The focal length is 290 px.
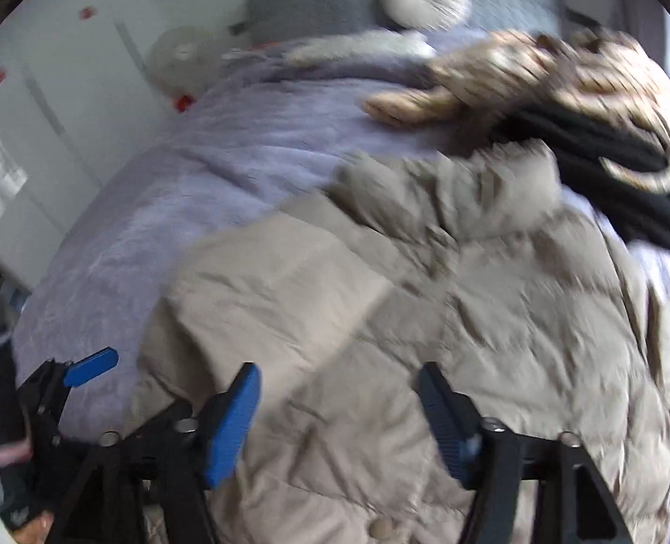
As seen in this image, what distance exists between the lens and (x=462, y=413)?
7.2 cm

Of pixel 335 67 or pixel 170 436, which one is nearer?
pixel 170 436

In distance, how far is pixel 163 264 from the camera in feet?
0.96

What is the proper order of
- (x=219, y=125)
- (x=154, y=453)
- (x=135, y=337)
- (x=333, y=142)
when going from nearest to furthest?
1. (x=154, y=453)
2. (x=135, y=337)
3. (x=333, y=142)
4. (x=219, y=125)

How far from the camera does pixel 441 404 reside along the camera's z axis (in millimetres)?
81

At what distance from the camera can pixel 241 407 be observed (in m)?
0.08

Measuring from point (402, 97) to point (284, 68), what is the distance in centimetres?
48.0

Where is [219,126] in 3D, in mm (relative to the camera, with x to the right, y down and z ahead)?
(-233, -296, 496)

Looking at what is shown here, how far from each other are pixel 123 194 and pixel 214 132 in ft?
0.78

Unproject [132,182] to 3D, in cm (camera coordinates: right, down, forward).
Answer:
(-43.7, -20.1, 49.0)

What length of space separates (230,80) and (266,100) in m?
0.38

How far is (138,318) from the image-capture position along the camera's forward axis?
10.30 inches

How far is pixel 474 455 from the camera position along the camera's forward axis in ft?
0.19

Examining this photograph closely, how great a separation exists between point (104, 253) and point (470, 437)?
51.6cm

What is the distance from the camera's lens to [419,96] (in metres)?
0.35

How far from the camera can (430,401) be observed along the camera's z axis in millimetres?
89

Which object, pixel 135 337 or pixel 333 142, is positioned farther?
pixel 333 142
